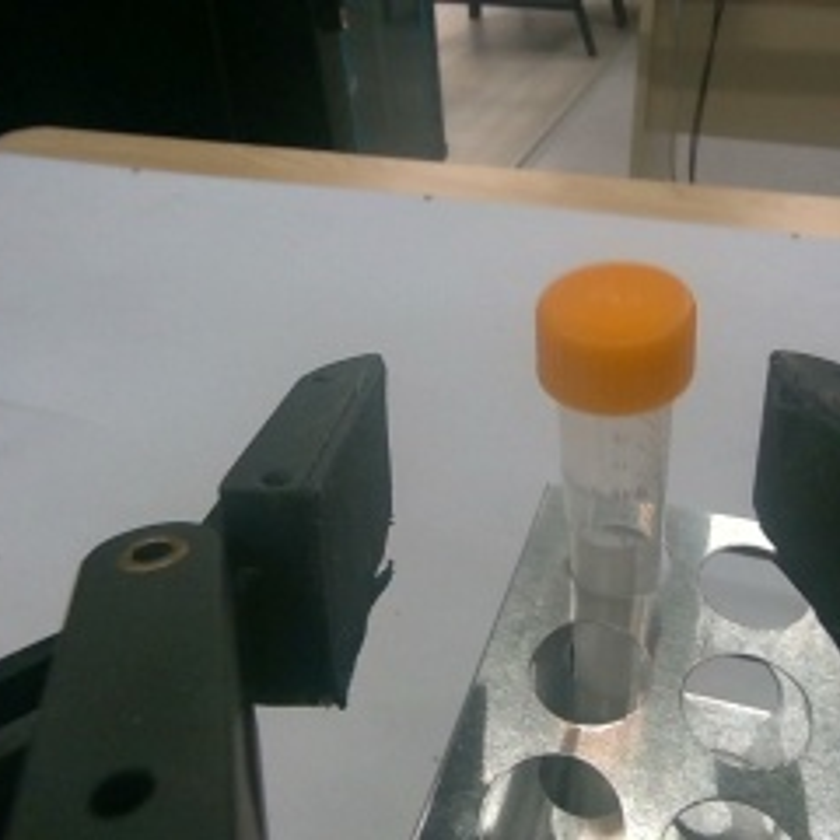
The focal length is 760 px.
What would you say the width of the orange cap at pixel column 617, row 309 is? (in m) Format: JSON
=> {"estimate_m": 0.020}
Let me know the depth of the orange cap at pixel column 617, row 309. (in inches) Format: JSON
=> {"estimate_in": 3.8}
